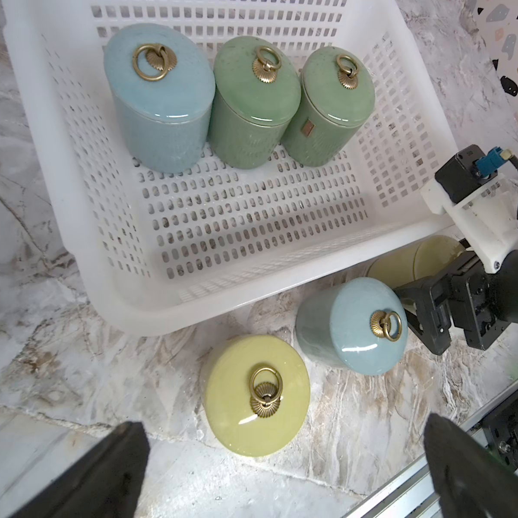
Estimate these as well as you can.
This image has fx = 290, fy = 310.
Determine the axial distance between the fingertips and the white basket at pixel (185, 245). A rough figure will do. approximately 20 centimeters
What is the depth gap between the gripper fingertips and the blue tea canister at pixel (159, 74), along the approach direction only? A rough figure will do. approximately 18 centimeters
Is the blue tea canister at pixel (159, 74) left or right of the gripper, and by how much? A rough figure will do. 9 centimeters left
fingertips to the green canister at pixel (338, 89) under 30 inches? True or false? true
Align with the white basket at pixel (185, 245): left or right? left
